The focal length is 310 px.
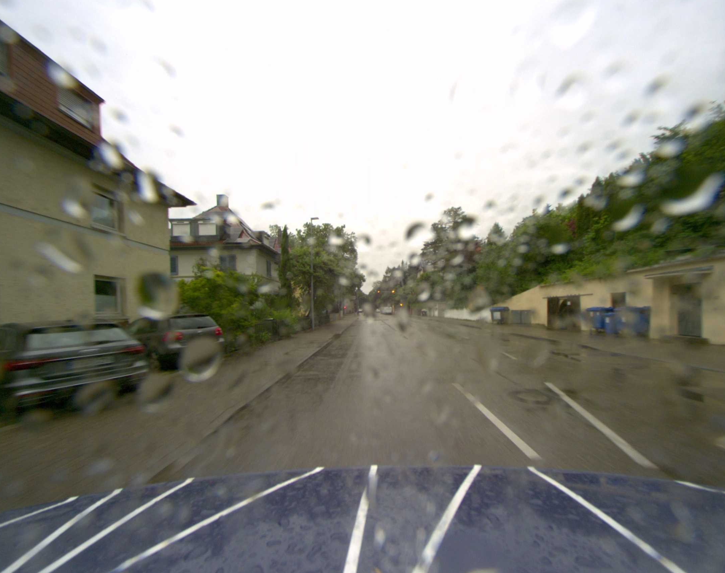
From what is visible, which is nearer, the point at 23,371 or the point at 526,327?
the point at 23,371

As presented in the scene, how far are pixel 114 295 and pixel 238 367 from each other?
5.74 m

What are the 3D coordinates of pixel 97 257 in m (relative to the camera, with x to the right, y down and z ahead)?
(-8.32, -0.87, 10.10)

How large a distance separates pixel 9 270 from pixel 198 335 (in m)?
4.51

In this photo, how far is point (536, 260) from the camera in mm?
23860

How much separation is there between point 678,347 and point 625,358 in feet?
9.29

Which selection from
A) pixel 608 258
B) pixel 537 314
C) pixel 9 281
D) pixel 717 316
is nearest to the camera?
pixel 9 281

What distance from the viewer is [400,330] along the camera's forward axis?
2490cm

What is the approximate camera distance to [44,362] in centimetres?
434

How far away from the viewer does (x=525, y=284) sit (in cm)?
2597

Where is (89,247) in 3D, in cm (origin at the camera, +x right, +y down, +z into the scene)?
(-834, -114, 988)

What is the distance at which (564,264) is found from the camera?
2489 cm

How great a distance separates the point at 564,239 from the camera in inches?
925

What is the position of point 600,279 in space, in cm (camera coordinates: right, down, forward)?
(1278, -34, 1600)

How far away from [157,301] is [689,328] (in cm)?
1920

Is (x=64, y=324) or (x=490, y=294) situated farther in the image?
(x=490, y=294)

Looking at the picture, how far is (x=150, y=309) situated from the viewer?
479 inches

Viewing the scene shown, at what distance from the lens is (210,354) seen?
8208 mm

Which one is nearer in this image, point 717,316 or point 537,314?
point 717,316

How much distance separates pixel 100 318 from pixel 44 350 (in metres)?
7.11

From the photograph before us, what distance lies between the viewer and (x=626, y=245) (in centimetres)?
1790

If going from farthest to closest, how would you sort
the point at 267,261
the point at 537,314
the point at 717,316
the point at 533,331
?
1. the point at 267,261
2. the point at 537,314
3. the point at 533,331
4. the point at 717,316

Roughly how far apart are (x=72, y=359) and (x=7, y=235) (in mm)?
5839
